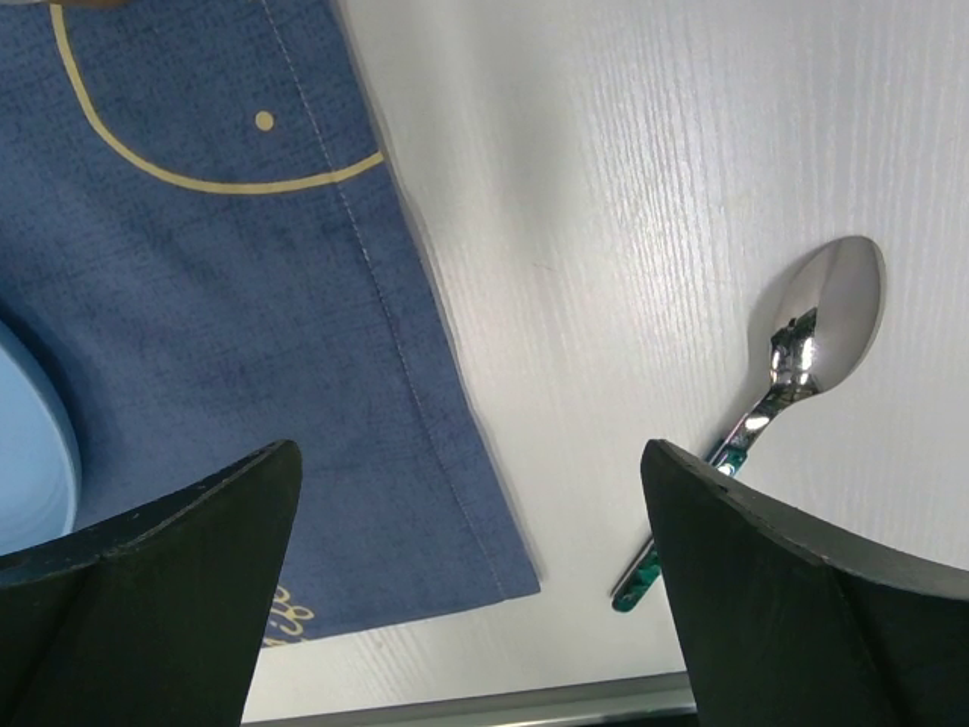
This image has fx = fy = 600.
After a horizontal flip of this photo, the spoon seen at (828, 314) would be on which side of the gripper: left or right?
left
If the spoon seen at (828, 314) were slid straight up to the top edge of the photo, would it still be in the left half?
no
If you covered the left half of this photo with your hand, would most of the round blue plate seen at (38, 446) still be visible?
no
